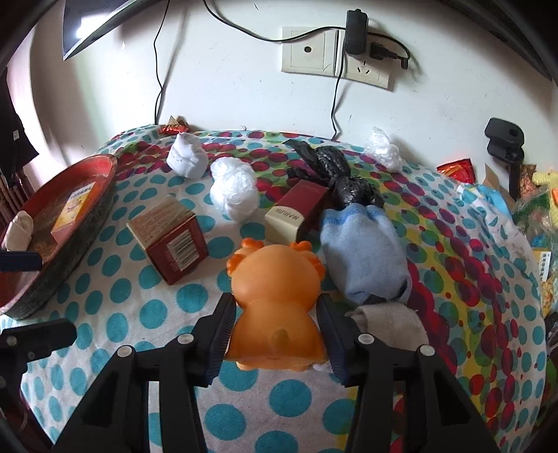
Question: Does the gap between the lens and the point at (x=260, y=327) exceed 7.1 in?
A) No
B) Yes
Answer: A

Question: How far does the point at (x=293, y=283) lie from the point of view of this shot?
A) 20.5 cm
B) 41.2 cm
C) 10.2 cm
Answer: C

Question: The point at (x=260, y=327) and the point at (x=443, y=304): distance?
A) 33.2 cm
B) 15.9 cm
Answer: B

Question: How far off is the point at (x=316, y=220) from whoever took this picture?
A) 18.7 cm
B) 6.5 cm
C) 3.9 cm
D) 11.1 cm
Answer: A

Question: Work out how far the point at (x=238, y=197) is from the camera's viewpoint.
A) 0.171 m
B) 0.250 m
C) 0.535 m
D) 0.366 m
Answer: A

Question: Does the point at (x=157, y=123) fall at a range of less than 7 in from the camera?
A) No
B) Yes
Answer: A

